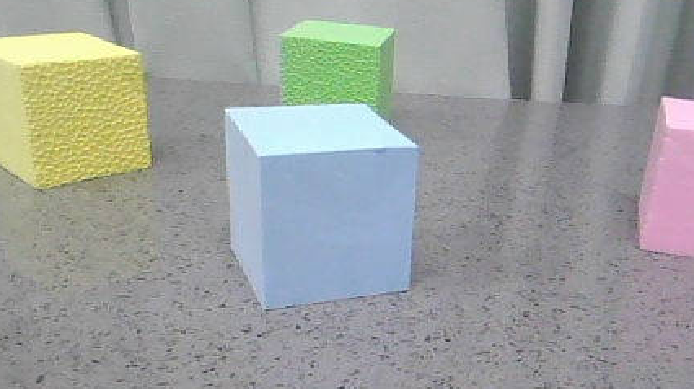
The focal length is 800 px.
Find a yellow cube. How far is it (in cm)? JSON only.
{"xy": [61, 98], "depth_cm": 37.9}
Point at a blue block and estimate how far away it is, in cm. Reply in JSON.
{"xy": [321, 176], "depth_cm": 28.5}
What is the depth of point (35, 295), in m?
0.297
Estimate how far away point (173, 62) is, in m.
0.602
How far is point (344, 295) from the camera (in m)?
0.310
